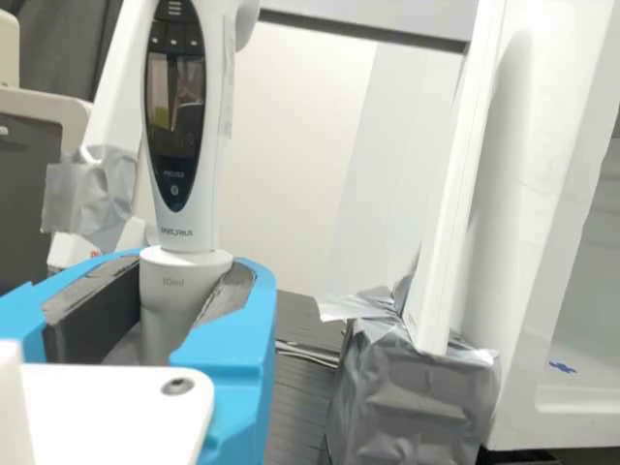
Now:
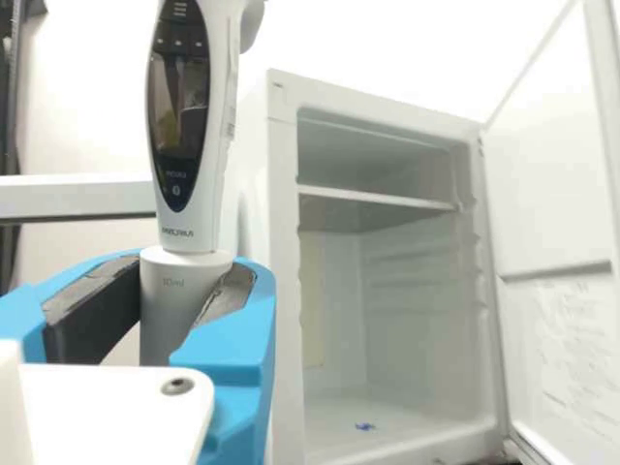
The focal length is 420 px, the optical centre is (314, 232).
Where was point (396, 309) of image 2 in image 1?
[603, 242]
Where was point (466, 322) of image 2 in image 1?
out of view
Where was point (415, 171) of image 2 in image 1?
out of view
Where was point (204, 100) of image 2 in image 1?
moved
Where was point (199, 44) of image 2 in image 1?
moved
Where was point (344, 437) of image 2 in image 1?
[547, 375]
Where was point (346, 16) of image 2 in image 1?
out of view
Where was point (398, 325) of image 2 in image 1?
[600, 262]
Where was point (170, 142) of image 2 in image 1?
moved
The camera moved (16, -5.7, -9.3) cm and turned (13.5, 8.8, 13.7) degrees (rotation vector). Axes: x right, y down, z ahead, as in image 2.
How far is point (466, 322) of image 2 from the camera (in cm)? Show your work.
Same point in image 1: out of view, so can't triangulate
Depth by eye ≈ 56.3 cm
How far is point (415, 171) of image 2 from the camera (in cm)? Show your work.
Same point in image 1: out of view, so can't triangulate
Depth by eye ≈ 64.6 cm
